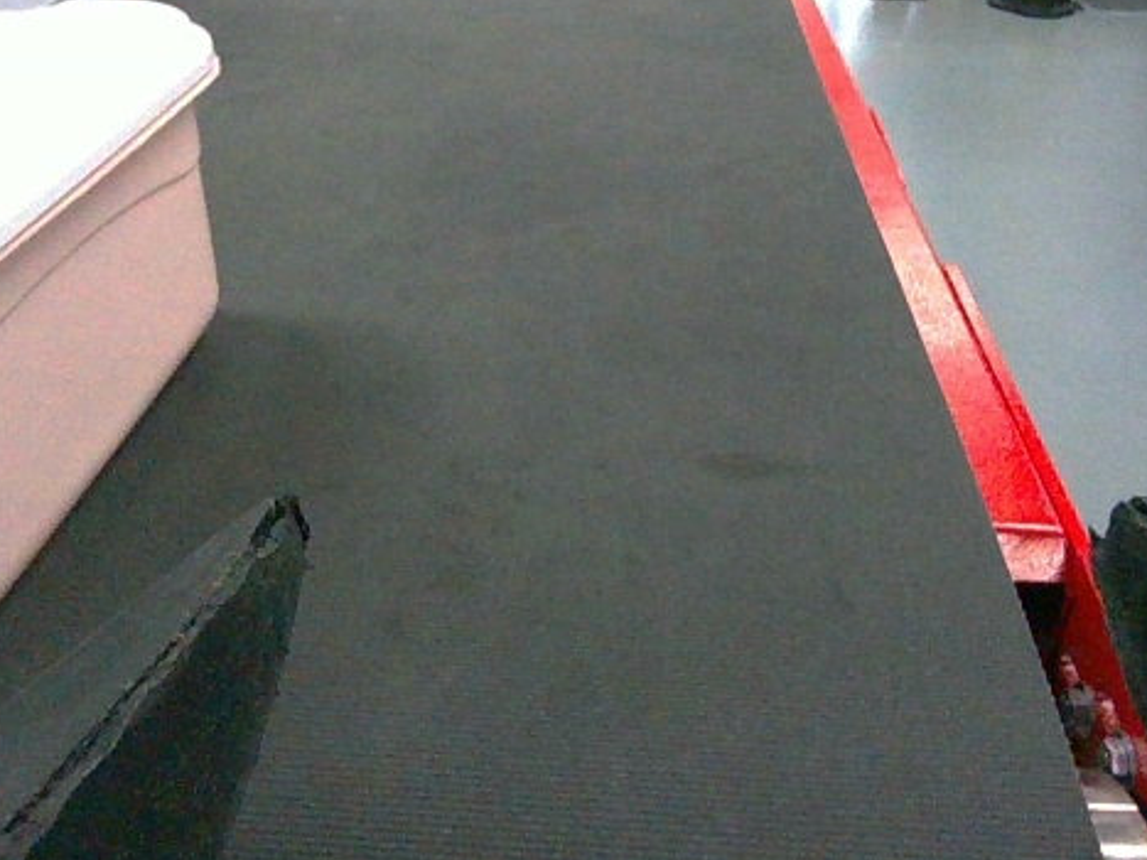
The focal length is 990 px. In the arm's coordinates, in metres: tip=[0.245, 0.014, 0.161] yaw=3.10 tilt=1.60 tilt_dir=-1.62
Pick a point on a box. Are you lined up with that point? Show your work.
Box: at (1, 382)
Spot straight below the gripper: below the image
Error right in the image ≈ -0.211 m
Error up in the image ≈ 0.191 m
Image right, in the arm's axes = (cos(yaw), sin(yaw)) = (cos(3.10), sin(3.10)) = (-0.999, 0.042)
Image up, in the arm's axes = (-sin(yaw), cos(yaw)) = (-0.042, -0.999)
Move = error right × image right + error up × image up = -0.211 × (-0.999, 0.042) + 0.191 × (-0.042, -0.999) = (0.203, -0.200) m
Goal = tip + move = (0.245, 0.014) + (0.203, -0.200) = (0.448, -0.186) m
Length of the move = √(0.203² + (-0.200)²) = 0.285 m
Lined up (within 0.02 m)? 0.285 ≥ 0.02, so no
